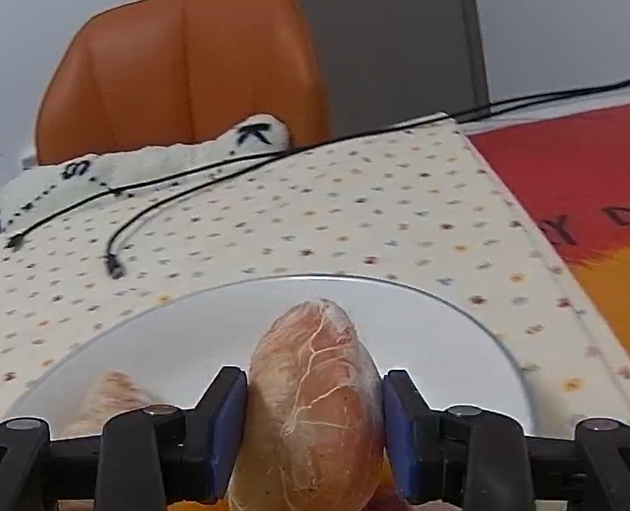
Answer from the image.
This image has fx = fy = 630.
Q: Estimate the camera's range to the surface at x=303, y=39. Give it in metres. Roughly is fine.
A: About 0.77 m.
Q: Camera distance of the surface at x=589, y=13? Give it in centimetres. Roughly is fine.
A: About 107 cm.
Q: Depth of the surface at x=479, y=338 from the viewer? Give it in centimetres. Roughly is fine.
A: About 23 cm.
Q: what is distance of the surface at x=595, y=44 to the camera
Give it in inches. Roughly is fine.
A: About 43 in.
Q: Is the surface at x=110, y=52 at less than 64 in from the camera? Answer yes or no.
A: Yes.
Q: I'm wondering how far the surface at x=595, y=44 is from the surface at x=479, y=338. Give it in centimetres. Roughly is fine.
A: About 108 cm.
